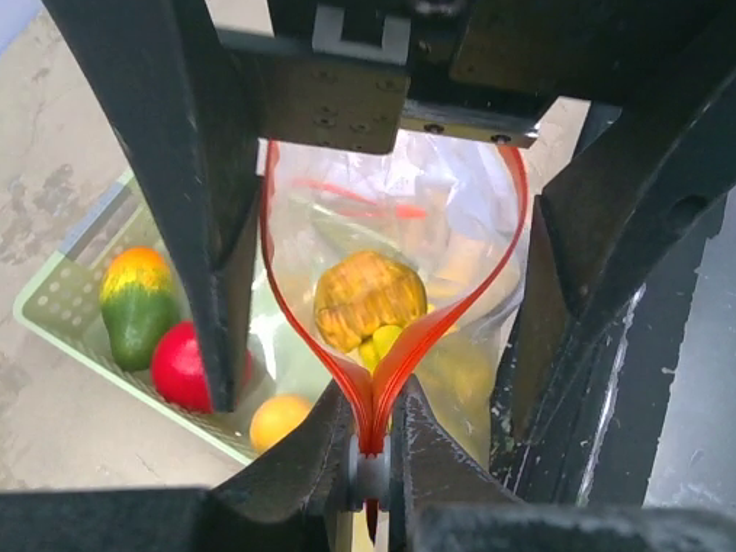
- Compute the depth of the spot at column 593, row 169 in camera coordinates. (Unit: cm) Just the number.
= 13
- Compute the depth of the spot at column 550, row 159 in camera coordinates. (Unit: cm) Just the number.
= 59
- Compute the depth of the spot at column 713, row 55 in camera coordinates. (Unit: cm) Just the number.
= 9
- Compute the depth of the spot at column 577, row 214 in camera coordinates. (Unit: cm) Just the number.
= 14
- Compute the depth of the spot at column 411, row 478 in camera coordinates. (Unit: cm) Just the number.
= 8
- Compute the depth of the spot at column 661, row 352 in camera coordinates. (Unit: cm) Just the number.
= 48
